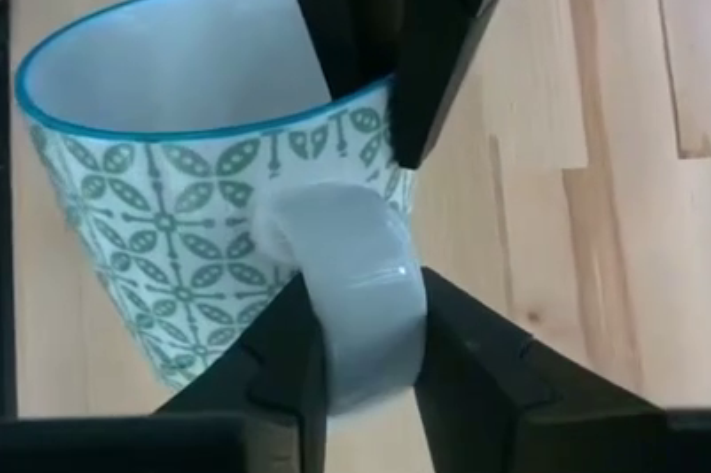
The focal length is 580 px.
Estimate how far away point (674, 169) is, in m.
0.290
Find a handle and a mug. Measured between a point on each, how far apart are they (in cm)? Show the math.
Handle: at (328, 229), depth ≈ 9.5 cm
Mug: at (229, 179), depth ≈ 10.3 cm
Offset across the image ≈ 1.9 cm
Depth offset = 10.3 − 9.5 = 0.8 cm
Distance = √(offset across the image² + depth offset²) = √(1.9² + 0.8²) = 2.1 cm
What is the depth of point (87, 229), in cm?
12.2
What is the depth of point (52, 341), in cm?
32.6
